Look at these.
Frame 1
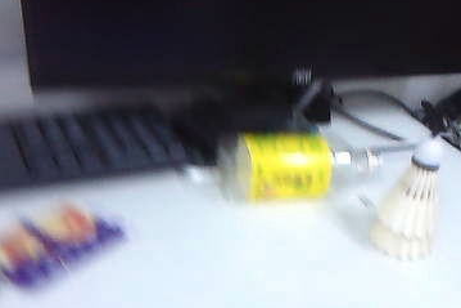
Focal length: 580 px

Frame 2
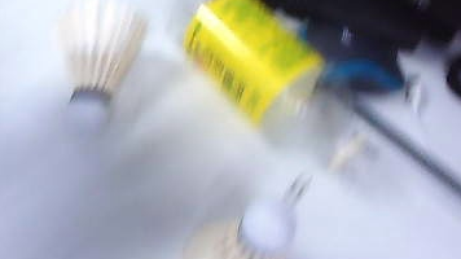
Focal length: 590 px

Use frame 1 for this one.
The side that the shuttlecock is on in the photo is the right.
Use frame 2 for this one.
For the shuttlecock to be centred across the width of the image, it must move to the right.
